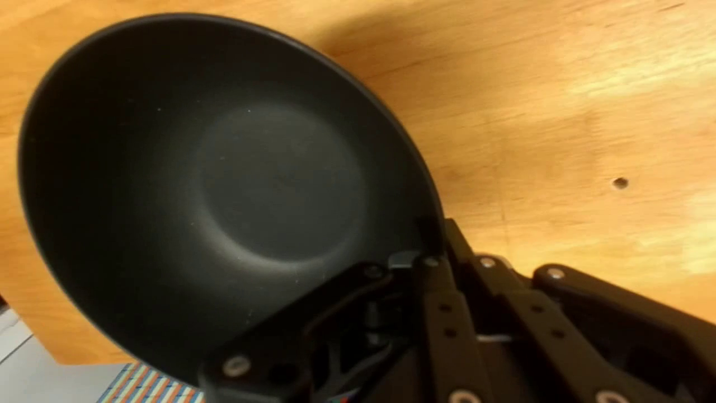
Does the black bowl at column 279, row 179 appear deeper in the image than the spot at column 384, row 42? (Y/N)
N
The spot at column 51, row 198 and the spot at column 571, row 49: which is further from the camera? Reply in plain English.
Of the spot at column 51, row 198 and the spot at column 571, row 49, the one farther from the camera is the spot at column 571, row 49.
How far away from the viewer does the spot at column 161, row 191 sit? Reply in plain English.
The estimated depth of the spot at column 161, row 191 from the camera is 21.6 cm.
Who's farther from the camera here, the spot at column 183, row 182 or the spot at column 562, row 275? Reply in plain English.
In terms of distance to the camera, between the spot at column 183, row 182 and the spot at column 562, row 275 the larger belongs to the spot at column 183, row 182.
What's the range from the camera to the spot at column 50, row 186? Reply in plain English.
The spot at column 50, row 186 appears at a camera distance of 17.2 cm.
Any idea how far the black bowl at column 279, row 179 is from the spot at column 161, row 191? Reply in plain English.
The real-world distance between the black bowl at column 279, row 179 and the spot at column 161, row 191 is approximately 6.2 cm.
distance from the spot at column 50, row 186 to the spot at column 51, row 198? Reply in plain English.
The straight-line distance between the spot at column 50, row 186 and the spot at column 51, row 198 is 0.6 cm.
